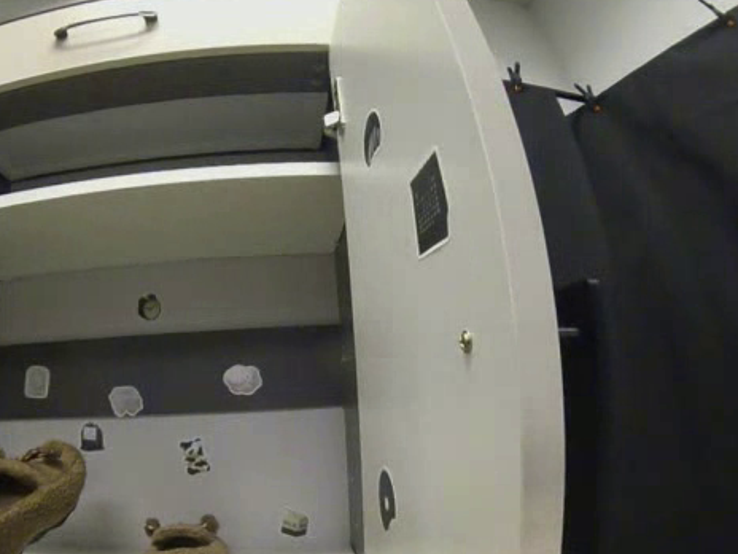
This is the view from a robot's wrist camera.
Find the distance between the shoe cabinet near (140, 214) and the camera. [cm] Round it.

Roughly 50 centimetres

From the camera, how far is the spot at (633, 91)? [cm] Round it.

Roughly 107 centimetres

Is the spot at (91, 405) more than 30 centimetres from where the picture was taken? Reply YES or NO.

YES

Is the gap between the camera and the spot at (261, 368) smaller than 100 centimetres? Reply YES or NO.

YES

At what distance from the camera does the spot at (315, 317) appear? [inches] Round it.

Roughly 26 inches

